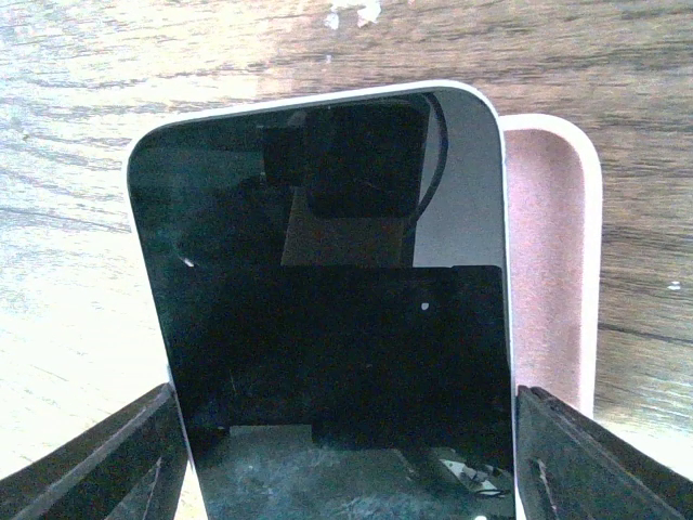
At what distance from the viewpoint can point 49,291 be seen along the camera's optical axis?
18.4cm

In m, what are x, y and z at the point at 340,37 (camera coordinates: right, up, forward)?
(-0.001, 0.058, 0.109)

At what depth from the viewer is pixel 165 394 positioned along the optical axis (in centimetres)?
8.6

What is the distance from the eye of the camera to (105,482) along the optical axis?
0.065 meters

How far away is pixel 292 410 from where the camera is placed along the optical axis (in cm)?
8.9

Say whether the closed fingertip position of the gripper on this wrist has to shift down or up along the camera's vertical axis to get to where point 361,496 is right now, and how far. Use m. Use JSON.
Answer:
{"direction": "down", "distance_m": 0.018}

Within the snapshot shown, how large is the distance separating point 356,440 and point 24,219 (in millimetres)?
176

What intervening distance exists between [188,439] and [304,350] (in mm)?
34

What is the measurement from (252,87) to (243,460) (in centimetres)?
9.9

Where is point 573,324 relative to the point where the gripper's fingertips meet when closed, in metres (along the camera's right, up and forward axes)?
(0.054, 0.019, 0.007)

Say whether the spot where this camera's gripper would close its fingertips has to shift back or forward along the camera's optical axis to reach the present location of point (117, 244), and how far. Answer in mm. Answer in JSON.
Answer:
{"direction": "forward", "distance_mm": 64}

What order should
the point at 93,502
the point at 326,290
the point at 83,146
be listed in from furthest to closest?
1. the point at 83,146
2. the point at 326,290
3. the point at 93,502

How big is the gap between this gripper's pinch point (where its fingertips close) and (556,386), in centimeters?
5.4

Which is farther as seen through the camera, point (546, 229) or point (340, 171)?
point (546, 229)

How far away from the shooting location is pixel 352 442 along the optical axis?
89 mm

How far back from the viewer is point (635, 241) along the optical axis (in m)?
0.093

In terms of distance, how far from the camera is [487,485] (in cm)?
9.0

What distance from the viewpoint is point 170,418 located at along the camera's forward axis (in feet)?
0.285

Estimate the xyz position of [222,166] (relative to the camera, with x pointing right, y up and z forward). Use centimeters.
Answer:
(-2.3, 1.8, 7.9)

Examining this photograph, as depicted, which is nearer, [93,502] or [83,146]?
[93,502]

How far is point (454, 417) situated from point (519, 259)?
0.138 feet

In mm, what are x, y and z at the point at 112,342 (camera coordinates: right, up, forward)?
(-96, -34, 174)

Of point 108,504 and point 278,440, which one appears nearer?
point 108,504

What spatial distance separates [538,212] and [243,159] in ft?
0.226

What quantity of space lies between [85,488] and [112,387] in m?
0.138

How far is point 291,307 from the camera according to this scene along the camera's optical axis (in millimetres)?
84

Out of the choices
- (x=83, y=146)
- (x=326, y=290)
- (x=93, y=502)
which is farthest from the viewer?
(x=83, y=146)
